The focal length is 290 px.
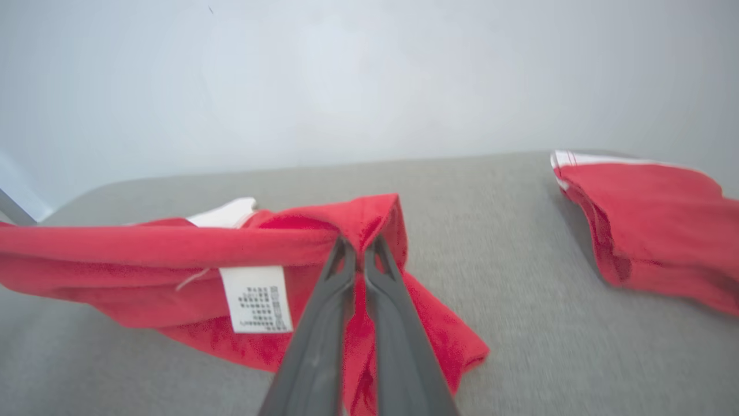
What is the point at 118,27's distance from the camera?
51.6 centimetres

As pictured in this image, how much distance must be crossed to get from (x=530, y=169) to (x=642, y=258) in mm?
191

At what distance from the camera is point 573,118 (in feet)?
1.599

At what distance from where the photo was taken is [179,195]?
1.515ft

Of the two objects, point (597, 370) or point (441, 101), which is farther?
point (441, 101)

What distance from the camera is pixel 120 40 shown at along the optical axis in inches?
20.94

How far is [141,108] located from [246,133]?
0.259 metres

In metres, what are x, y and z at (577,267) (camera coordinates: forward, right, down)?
(0.242, 0.180, 0.035)

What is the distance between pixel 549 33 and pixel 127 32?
29.95 inches

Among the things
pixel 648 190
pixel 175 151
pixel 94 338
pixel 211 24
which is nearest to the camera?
pixel 648 190

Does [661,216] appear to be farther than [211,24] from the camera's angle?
No

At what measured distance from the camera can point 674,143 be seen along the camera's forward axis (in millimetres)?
480

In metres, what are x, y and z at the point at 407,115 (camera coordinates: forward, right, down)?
(0.535, 0.070, -0.213)

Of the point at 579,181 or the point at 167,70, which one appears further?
the point at 167,70

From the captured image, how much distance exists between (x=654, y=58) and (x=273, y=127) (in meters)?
0.674

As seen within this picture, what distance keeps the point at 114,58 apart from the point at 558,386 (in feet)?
2.915

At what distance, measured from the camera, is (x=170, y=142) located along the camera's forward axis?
26.23 inches

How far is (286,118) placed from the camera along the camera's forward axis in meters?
0.579

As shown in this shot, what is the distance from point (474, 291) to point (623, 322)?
0.108m

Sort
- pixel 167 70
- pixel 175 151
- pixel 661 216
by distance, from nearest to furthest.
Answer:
pixel 661 216, pixel 167 70, pixel 175 151

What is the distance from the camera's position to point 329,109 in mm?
553

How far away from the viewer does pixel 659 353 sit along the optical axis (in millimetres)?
185

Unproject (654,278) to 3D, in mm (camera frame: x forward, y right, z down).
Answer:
(201, 212, 39)
